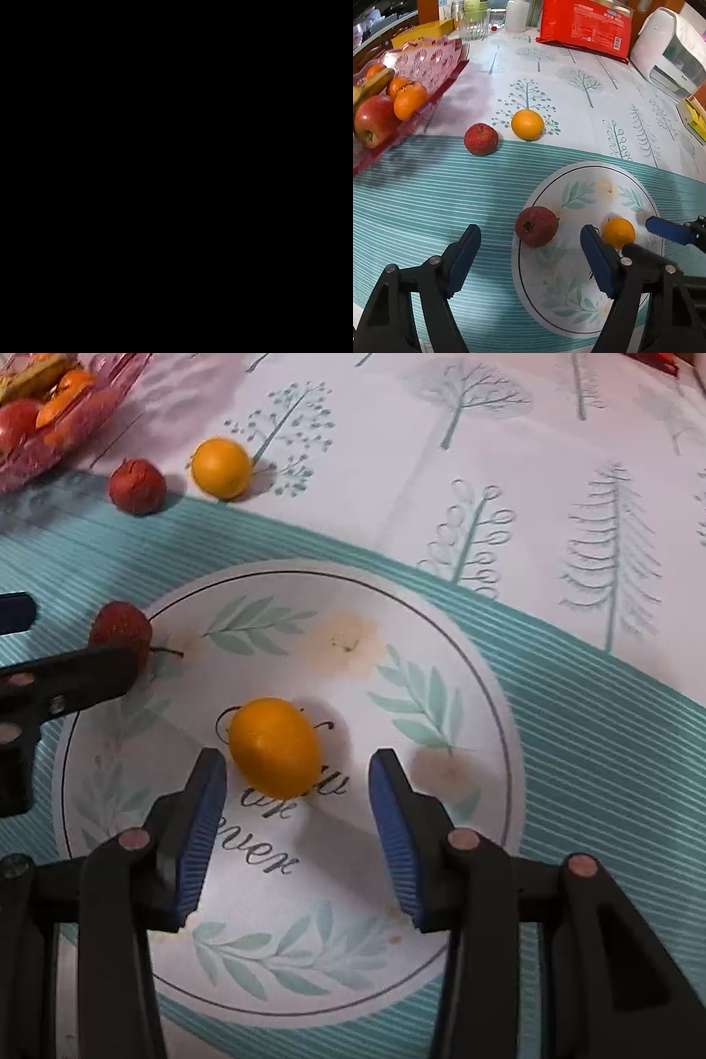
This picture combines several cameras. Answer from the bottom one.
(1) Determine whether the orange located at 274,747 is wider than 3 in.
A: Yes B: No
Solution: B
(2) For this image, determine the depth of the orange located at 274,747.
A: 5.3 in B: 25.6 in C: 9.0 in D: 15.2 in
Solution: A
